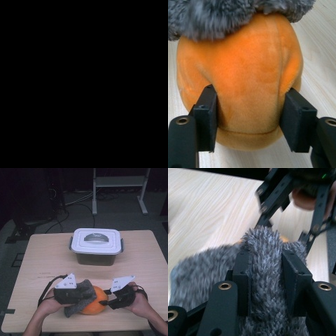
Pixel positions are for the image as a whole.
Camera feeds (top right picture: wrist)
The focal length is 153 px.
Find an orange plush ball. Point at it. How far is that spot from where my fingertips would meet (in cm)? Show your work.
Where the fingertips would meet: pixel (245, 92), depth: about 11.2 cm
Orange plush ball: pixel (242, 77), depth: about 7.8 cm
Forward = object depth - fingertip depth = 7.8 - 11.2 = -3.4 cm
Right of the fingertips: about -0.4 cm
Down from the fingertips: about -1.0 cm
Straight-line distance = sqrt(forward^2 + right^2 + down^2) = sqrt((-3.4)^2 + (-0.4)^2 + (-1.0)^2) = 3.6 cm
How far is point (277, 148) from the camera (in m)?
0.17
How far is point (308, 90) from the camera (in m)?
0.21
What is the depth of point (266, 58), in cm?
7.7
